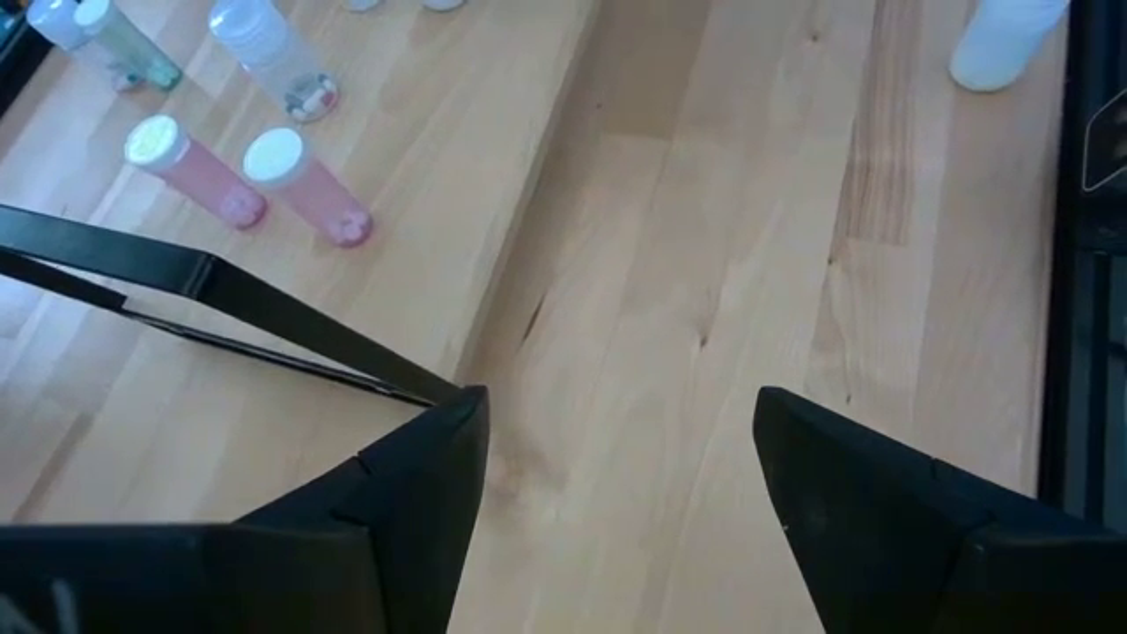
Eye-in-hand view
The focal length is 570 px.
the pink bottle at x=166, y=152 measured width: 2.2cm
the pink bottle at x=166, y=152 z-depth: 24.8cm
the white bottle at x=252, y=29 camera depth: 27.1cm
